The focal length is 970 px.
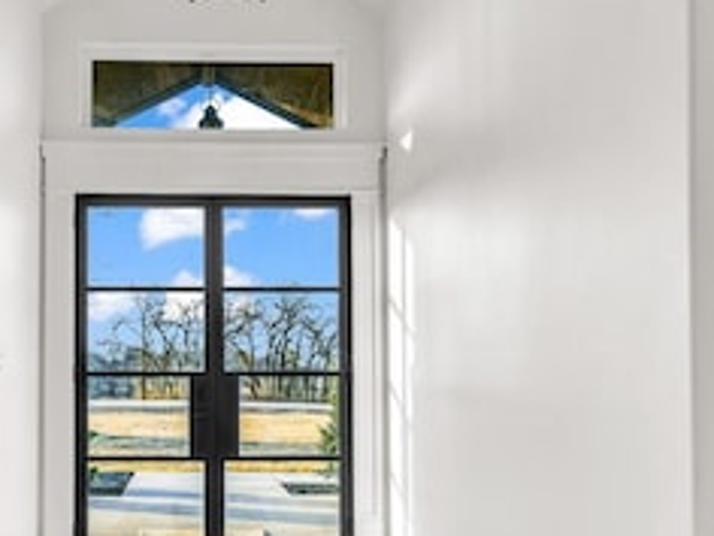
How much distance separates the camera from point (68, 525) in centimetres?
532

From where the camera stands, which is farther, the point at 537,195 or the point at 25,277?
the point at 25,277

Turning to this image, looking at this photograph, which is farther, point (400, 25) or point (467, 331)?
point (400, 25)

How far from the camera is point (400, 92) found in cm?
553

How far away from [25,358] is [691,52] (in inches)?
146

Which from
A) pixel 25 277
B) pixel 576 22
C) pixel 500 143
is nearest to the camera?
pixel 576 22

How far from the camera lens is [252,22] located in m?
5.87

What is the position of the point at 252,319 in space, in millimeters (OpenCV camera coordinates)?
(-633, 310, 5724)

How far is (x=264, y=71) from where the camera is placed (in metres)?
5.96

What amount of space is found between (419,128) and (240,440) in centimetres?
206

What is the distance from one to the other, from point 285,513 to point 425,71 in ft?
8.59

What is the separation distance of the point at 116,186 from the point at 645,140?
3642mm

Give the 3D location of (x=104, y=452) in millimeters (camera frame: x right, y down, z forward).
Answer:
(-1498, 1092, 5533)

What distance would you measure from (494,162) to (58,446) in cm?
302

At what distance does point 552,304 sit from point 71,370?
319 centimetres

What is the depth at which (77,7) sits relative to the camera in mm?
5643

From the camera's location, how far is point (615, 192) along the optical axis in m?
2.77

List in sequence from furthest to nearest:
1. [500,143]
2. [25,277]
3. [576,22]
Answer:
1. [25,277]
2. [500,143]
3. [576,22]

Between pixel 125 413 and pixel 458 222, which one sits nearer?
pixel 458 222

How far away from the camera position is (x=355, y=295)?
5810 millimetres

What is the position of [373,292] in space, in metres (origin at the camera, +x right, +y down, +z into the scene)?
(0.08, 0.15, 5.82)

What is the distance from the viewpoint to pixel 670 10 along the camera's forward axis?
2465mm

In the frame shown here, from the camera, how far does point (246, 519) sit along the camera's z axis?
5.63m
